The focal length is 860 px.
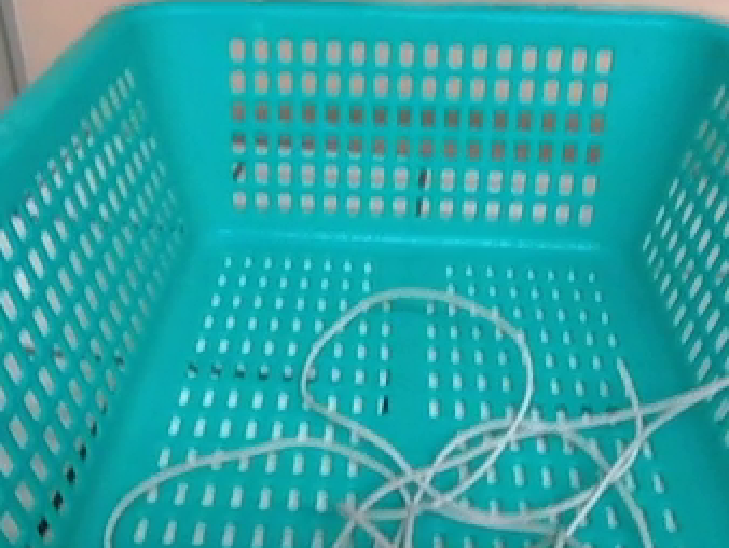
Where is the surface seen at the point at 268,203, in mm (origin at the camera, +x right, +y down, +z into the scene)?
(-44, -32, 392)

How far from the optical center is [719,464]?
0.273 metres

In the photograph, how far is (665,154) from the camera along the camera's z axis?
1.186ft

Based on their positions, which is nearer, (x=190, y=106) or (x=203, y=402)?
(x=203, y=402)

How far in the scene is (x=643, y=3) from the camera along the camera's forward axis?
1.518 feet

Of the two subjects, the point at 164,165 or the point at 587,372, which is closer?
the point at 587,372

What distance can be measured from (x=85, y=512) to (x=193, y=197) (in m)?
0.167

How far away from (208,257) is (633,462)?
7.69 inches

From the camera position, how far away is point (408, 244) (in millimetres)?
391

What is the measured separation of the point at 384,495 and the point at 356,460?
0.025 meters

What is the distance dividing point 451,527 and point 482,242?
0.164 m

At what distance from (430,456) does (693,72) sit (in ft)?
0.639

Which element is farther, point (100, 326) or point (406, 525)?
point (100, 326)

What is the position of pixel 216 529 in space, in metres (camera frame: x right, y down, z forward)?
(-0.044, 0.077, 0.255)

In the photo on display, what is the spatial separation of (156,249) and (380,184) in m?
0.107

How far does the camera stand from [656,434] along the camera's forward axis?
0.963ft

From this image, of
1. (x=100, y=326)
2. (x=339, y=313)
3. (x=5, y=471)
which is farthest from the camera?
(x=339, y=313)

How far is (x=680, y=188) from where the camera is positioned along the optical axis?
1.138 ft

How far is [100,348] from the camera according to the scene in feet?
0.928

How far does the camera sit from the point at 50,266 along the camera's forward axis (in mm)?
258

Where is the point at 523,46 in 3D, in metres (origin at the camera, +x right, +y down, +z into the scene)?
(0.067, -0.097, 0.365)

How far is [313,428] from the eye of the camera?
0.292 meters

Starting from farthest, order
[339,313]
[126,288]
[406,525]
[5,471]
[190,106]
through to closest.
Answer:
[190,106]
[339,313]
[126,288]
[406,525]
[5,471]
